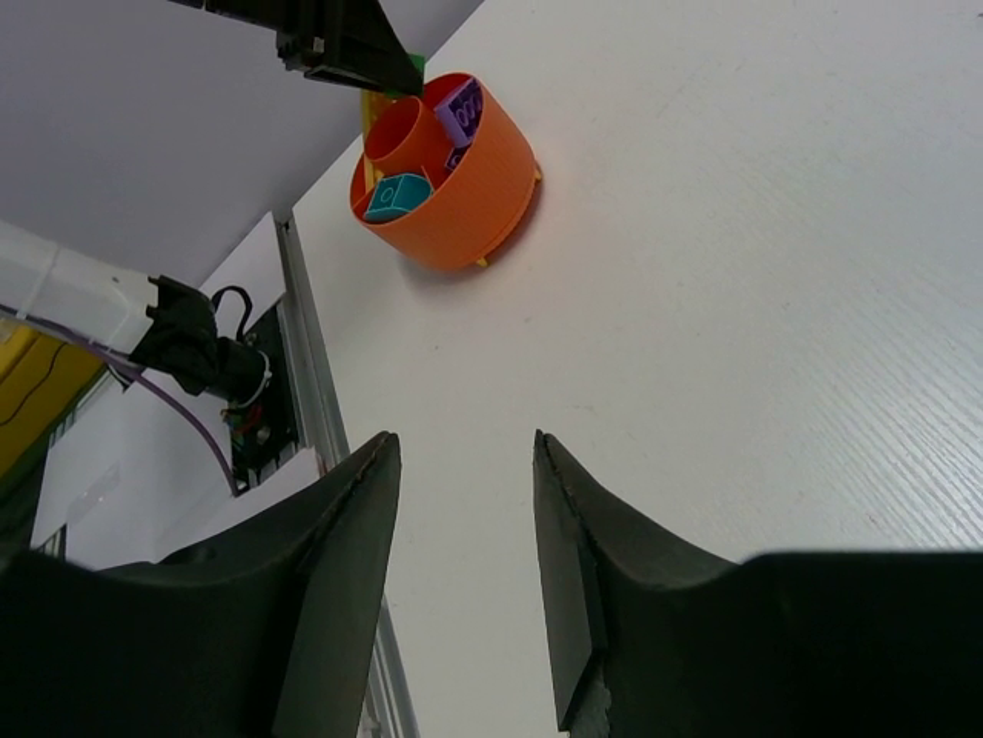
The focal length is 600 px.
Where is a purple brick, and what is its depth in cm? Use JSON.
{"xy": [458, 111], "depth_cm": 44.1}
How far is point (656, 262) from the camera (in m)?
0.421
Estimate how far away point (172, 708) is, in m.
0.051
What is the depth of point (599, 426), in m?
0.397
